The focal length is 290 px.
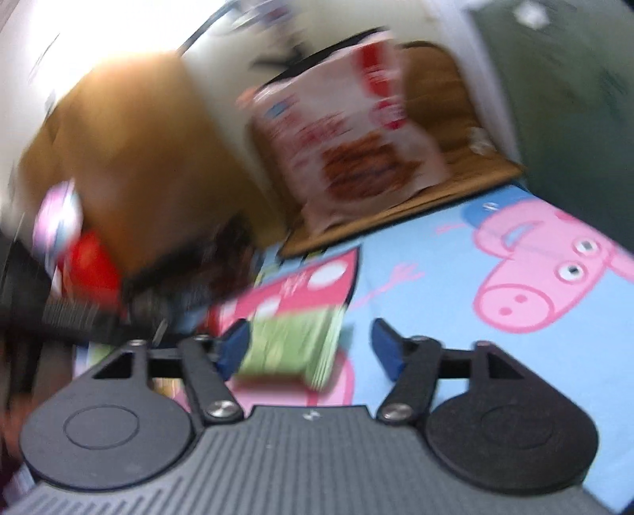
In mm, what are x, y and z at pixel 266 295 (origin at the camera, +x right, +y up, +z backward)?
(-44, -41, -303)

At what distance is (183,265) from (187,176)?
19.1 centimetres

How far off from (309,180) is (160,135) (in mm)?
271

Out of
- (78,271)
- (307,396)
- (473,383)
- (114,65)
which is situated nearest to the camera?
(473,383)

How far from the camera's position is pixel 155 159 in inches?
17.29

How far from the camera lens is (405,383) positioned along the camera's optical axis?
6.7 centimetres

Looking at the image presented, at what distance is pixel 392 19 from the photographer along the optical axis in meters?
0.314

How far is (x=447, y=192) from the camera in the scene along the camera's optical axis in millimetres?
298

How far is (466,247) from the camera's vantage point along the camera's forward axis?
0.208 metres

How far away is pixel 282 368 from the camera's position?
0.156 m

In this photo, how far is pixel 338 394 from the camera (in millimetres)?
146

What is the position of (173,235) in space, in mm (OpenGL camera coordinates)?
(-250, 38, -508)

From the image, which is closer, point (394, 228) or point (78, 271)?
point (394, 228)

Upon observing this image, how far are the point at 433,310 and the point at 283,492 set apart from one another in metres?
0.155

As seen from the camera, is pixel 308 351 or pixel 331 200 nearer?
pixel 308 351

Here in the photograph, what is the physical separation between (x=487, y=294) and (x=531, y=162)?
25.6 cm

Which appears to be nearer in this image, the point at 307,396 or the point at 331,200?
the point at 307,396

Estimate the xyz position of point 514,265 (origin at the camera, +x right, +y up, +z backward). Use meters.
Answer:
(0.136, -0.006, -0.161)

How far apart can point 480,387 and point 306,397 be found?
4.53 inches

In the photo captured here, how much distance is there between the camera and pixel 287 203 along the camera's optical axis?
0.472m

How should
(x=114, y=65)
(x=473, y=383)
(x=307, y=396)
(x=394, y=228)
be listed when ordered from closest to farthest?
(x=473, y=383) → (x=307, y=396) → (x=394, y=228) → (x=114, y=65)

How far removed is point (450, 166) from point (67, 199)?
0.721 meters

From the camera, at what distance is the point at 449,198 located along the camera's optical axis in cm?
28.5
